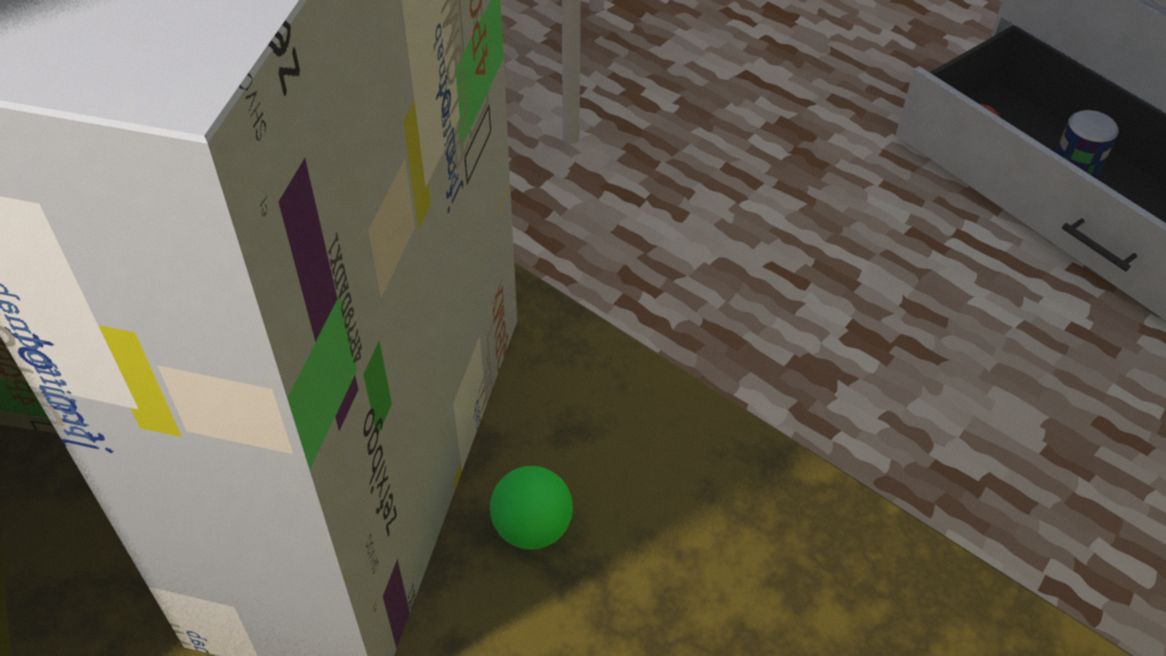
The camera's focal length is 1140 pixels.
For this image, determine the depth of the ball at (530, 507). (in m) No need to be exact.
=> It's 0.37 metres away.
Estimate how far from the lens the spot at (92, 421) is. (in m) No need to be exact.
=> 0.26 metres from the camera.
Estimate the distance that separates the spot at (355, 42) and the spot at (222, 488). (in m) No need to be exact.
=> About 0.11 metres, straight-line.
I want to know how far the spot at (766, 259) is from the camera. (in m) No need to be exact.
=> The depth is 1.73 metres.
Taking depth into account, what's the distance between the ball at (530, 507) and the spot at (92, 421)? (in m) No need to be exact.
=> I'd say 0.15 metres.
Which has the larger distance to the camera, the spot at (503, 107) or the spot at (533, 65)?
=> I think the spot at (533, 65).
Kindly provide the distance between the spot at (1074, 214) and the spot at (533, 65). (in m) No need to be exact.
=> Just about 0.94 metres.
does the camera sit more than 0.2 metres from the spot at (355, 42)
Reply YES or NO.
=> YES
